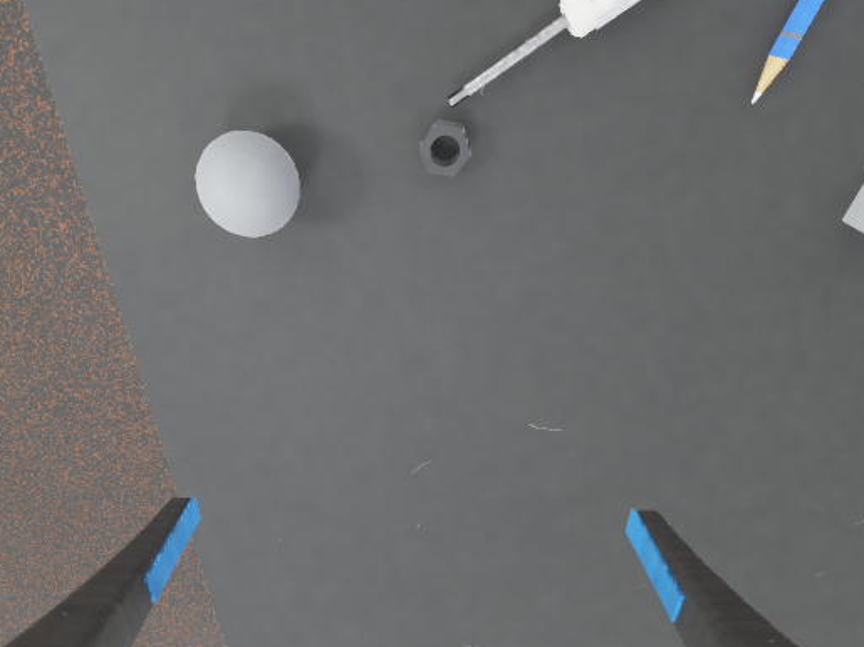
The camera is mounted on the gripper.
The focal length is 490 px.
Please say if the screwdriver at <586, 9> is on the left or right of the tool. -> Right.
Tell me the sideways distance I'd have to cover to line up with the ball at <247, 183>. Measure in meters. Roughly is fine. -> Left by 0.09 m.
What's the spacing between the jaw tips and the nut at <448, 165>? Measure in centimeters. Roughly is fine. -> 22 cm.
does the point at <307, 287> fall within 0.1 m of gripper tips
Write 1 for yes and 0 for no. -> 0
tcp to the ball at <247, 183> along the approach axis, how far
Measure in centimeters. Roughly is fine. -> 17 cm.
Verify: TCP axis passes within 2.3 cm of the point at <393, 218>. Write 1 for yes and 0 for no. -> 0
